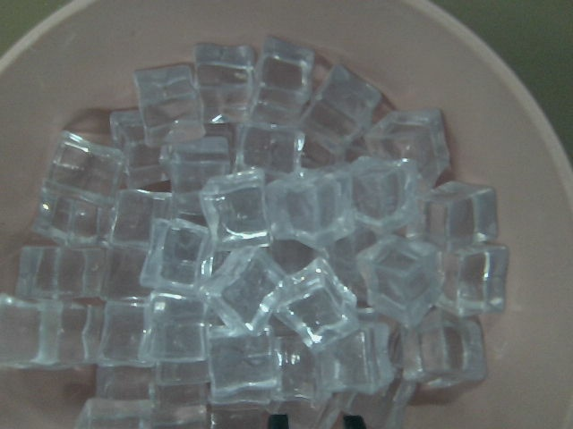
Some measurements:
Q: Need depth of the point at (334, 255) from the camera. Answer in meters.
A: 0.147 meters.
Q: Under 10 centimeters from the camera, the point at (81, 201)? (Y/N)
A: N.
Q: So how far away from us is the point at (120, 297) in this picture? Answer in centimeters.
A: 15.7 centimeters.
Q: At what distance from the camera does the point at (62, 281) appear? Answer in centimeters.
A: 15.3 centimeters.
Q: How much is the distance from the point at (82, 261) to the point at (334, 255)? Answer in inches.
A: 3.7 inches.
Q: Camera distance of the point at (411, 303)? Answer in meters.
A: 0.145 meters.
